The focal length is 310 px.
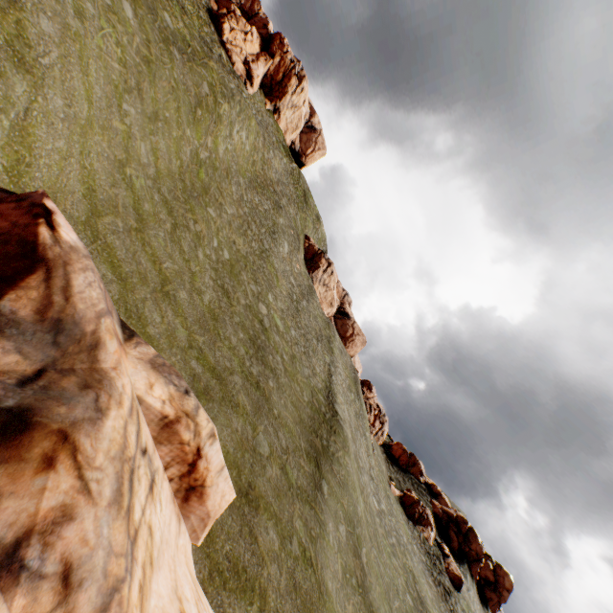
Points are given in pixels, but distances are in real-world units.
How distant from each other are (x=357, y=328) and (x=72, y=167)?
181 feet

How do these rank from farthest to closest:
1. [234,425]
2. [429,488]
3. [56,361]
[429,488], [234,425], [56,361]

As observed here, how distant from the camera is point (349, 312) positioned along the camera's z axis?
62.9 m

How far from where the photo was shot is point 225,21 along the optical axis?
50406mm

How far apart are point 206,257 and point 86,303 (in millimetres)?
15396

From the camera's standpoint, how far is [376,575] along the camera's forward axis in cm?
2170

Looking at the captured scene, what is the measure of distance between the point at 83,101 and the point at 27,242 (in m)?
9.03

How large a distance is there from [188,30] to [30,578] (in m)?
34.6

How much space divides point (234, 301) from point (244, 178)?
20.2 m

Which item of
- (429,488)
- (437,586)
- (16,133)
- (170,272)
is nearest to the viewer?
(16,133)

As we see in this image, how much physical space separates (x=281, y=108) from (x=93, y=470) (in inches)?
2918

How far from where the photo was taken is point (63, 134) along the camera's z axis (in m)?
10.3

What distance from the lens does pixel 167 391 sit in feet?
28.2

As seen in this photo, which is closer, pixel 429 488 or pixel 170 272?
pixel 170 272

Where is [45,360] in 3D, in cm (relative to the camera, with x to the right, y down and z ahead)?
(-470, 98, 552)

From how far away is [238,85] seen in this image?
170ft

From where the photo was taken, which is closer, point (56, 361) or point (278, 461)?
point (56, 361)

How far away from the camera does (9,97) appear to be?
8461 mm

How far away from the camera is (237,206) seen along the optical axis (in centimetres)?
3102

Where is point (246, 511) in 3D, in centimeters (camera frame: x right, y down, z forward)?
(-242, 830, 1238)

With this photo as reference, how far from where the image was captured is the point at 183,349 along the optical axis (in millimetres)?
14461

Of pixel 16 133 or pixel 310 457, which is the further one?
pixel 310 457

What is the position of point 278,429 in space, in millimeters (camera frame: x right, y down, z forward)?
(-1721, 7498, 18672)
